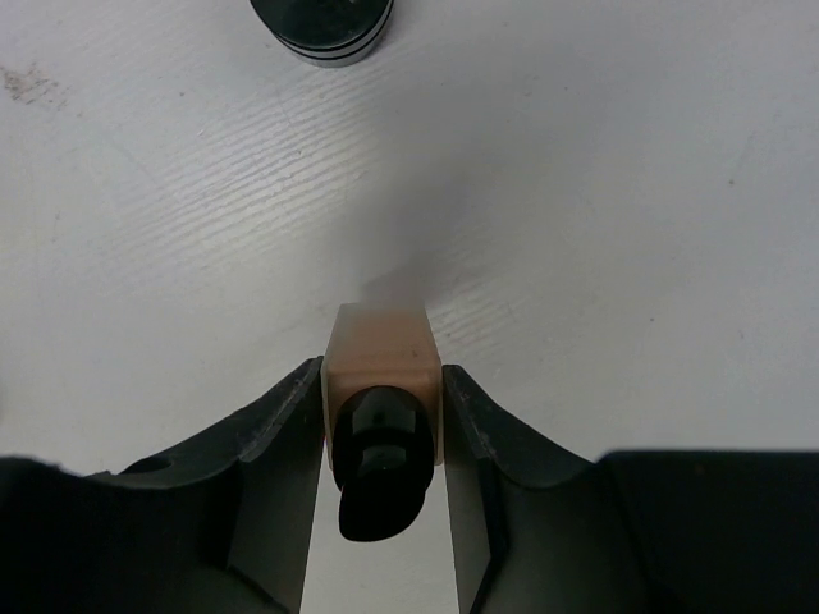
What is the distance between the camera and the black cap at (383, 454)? 10.4 centimeters.
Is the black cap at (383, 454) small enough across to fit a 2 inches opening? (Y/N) Y.
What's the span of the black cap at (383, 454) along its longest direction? 3.4 centimeters.
